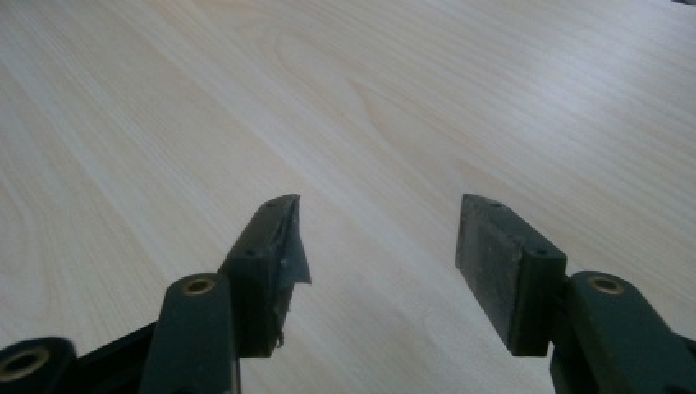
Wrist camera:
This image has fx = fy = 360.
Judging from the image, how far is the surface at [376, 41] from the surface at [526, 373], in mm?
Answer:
roughly 216 millimetres
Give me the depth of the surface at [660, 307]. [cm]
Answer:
I'd estimate 15.7 centimetres.
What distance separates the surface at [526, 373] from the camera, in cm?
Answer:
14.4 centimetres or so.
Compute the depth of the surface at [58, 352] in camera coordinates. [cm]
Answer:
It's roughly 5.4 centimetres from the lens.
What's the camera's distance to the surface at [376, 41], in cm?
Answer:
25.0 centimetres.
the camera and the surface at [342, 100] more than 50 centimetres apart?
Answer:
no
